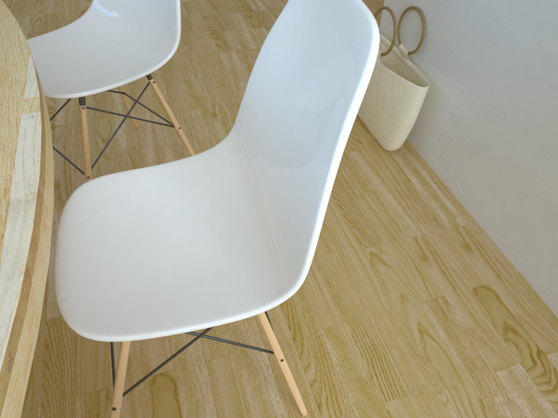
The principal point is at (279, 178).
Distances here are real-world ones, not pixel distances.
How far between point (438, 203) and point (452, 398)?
0.68 m

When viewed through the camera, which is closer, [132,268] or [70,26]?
[132,268]

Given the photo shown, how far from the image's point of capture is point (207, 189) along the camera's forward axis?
100 cm

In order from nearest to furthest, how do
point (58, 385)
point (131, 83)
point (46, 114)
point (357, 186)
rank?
point (46, 114) → point (58, 385) → point (357, 186) → point (131, 83)

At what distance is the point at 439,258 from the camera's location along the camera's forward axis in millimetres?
1470

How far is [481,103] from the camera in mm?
1463

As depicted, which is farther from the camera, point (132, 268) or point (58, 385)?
point (58, 385)

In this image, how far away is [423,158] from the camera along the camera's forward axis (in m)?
1.83

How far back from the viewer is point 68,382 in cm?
115

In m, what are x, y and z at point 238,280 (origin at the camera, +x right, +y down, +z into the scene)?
(-0.07, 0.17, 0.83)

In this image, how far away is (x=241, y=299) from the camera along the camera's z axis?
79cm

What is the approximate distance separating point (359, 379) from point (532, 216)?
0.66 meters

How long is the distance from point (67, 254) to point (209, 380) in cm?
52

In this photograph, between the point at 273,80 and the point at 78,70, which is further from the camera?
the point at 78,70

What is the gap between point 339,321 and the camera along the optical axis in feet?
4.25

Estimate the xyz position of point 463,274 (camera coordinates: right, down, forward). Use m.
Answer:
(0.55, 0.28, 1.43)

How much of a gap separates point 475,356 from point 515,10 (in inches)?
35.8

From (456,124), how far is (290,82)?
0.95 m

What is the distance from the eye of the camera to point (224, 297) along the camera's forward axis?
79 centimetres

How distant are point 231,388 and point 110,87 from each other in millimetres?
817

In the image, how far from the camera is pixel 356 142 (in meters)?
1.89

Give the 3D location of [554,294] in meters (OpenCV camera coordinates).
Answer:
(0.75, 0.32, 1.32)

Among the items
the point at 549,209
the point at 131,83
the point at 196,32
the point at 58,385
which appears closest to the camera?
the point at 58,385
